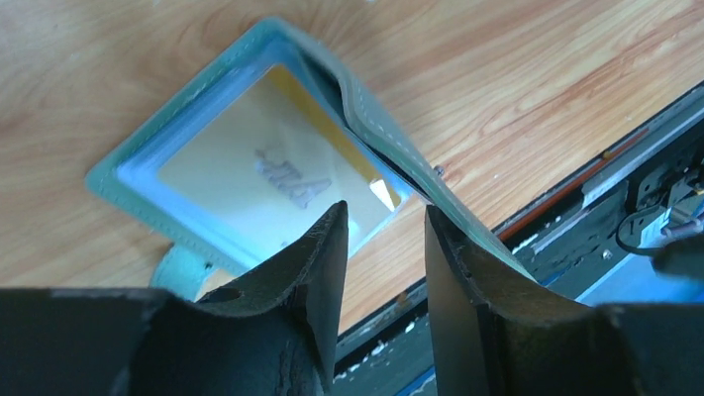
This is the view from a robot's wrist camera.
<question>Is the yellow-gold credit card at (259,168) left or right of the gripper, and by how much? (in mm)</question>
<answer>left by 46</answer>
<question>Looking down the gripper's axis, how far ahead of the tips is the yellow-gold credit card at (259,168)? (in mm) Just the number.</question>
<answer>15</answer>
